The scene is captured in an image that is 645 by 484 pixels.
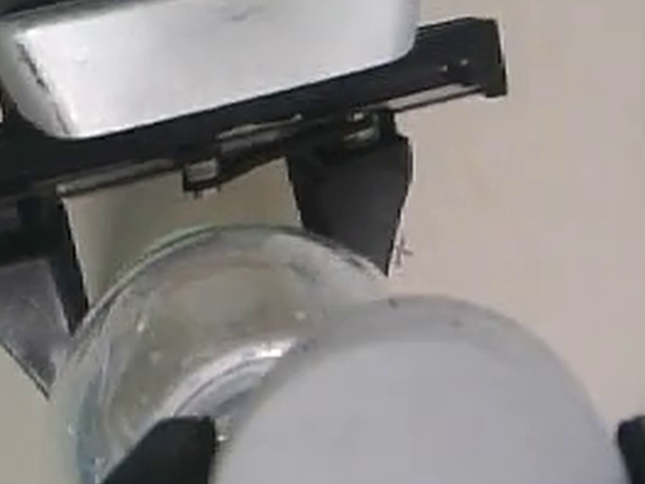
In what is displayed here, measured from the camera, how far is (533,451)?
0.099 m

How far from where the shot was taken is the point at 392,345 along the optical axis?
3.97 inches

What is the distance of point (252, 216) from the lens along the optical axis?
1.208 ft

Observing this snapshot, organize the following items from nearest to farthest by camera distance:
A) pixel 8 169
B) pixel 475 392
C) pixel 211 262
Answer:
pixel 475 392 → pixel 211 262 → pixel 8 169

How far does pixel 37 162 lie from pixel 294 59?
0.280ft

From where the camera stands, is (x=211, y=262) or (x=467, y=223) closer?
(x=211, y=262)

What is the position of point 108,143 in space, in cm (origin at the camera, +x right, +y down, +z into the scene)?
(-4.6, -2.1, 26.2)

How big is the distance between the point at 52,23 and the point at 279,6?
0.118 ft

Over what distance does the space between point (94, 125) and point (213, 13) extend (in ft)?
0.090

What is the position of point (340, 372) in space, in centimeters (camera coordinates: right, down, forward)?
(0.2, 1.1, 10.1)

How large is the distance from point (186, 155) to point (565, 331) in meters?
0.173

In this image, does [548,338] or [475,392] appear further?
[548,338]

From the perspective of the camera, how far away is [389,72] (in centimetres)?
27.9

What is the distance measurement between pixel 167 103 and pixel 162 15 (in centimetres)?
1.6

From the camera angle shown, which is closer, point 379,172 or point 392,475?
point 392,475

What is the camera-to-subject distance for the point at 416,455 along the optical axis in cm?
9.9

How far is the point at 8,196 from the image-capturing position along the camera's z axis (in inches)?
10.73

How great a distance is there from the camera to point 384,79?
0.913ft

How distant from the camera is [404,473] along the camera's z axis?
0.100 meters

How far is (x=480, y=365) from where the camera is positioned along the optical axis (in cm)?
10.0

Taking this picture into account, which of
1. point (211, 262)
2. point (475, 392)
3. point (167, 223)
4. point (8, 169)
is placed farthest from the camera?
point (167, 223)

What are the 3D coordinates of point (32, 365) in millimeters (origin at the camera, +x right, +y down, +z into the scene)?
(-65, 28, 280)

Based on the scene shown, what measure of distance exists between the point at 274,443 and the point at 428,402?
0.013m
